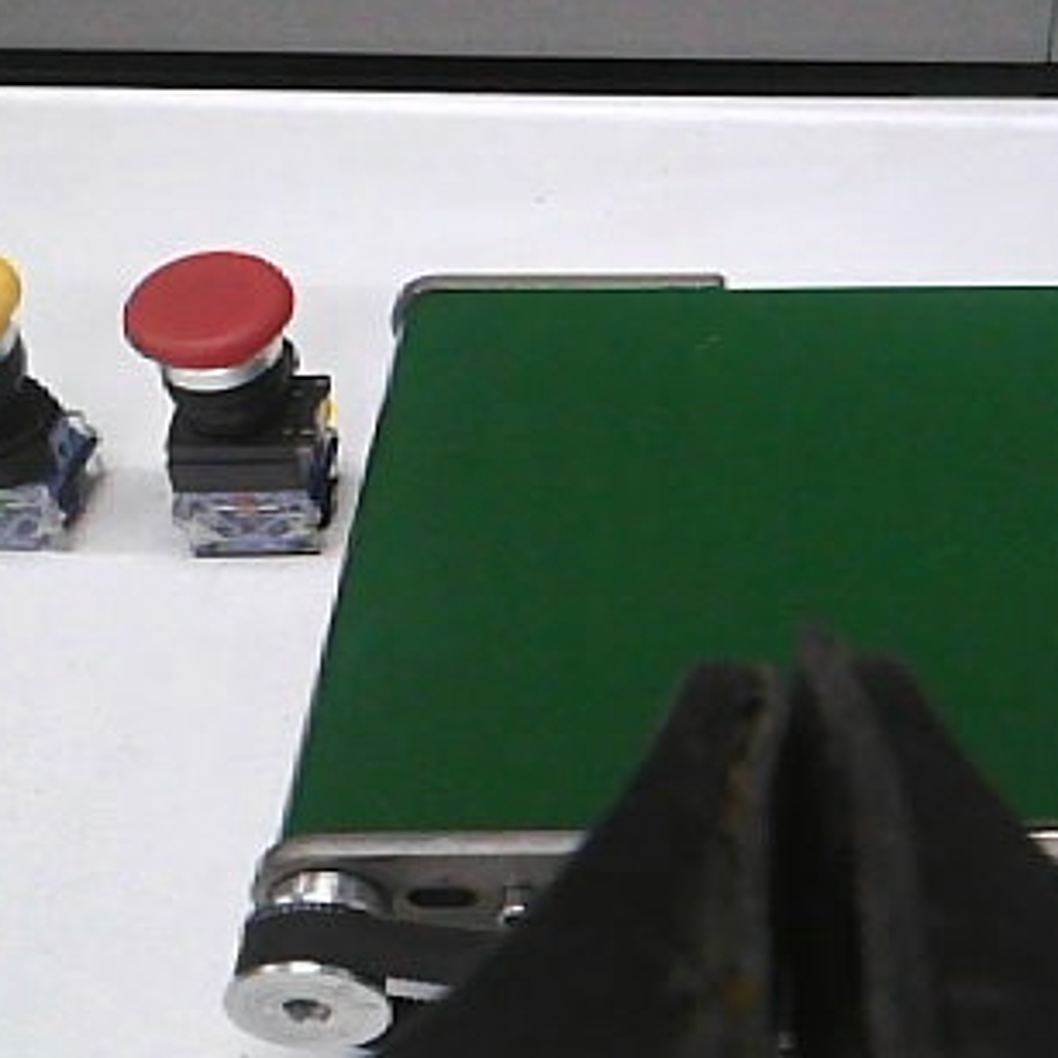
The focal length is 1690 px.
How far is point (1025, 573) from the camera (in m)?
0.342
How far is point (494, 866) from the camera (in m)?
0.297
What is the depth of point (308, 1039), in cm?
29.6
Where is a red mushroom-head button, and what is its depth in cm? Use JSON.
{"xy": [208, 311], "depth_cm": 39.4}
